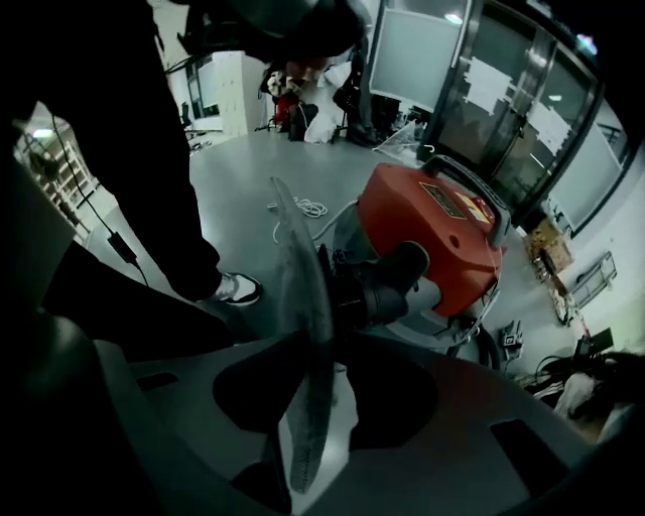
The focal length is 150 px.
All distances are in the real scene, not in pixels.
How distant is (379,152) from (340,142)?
471 mm

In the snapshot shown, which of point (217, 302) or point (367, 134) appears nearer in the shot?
point (217, 302)

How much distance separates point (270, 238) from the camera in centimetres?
64.2

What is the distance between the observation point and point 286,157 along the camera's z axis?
113.7 centimetres

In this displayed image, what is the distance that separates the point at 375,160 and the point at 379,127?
1021 millimetres

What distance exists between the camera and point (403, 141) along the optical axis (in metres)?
1.35

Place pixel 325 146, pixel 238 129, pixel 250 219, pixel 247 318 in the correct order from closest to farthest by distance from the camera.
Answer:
1. pixel 247 318
2. pixel 250 219
3. pixel 325 146
4. pixel 238 129

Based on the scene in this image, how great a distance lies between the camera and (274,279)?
1.779 feet

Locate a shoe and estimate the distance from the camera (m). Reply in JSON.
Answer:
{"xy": [237, 291], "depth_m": 0.463}

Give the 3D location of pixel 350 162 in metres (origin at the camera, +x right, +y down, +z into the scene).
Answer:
(0.216, -0.819, 1.189)

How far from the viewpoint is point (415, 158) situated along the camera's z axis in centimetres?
162.5

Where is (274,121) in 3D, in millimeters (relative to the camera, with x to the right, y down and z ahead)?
(-676, -1810, 1574)

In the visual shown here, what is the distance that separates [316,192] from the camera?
0.86 metres

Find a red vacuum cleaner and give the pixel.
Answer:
[438, 237]

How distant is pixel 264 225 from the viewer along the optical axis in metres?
0.68

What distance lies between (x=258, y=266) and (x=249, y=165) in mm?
941

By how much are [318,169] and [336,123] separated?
88.2cm

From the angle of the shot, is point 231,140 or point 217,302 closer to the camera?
point 217,302

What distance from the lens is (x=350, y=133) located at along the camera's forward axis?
5.051ft
